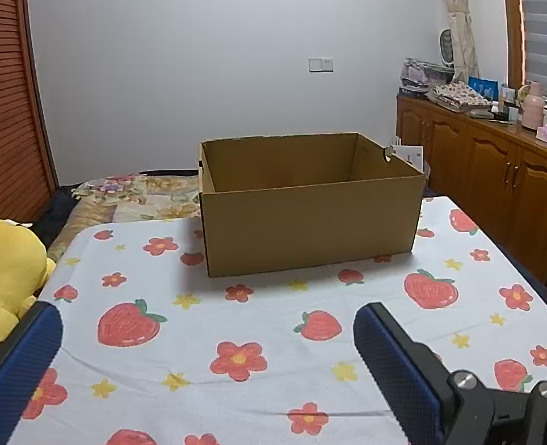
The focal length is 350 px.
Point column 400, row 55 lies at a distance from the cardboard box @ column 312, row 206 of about 2.3 m.
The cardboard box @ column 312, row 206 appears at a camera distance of 0.4 m.
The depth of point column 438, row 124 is 1.9 m.
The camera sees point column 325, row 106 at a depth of 2.3 m.
